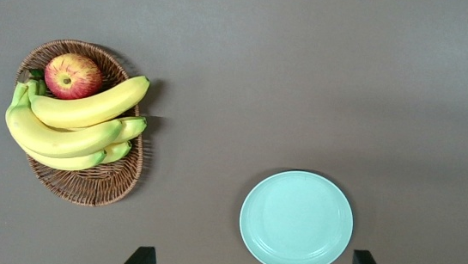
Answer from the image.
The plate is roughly 20 centimeters across.
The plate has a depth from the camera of 61 centimeters.
